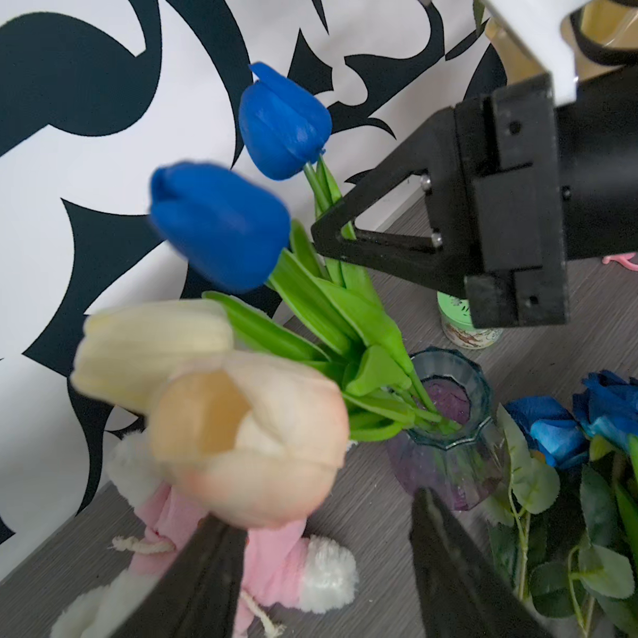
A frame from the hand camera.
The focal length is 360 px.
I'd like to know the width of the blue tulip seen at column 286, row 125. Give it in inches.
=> 1.4in
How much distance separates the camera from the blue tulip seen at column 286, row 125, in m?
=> 0.140m
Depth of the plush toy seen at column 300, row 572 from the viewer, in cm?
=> 27.0cm
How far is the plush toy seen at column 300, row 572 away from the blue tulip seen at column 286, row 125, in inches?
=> 11.3in
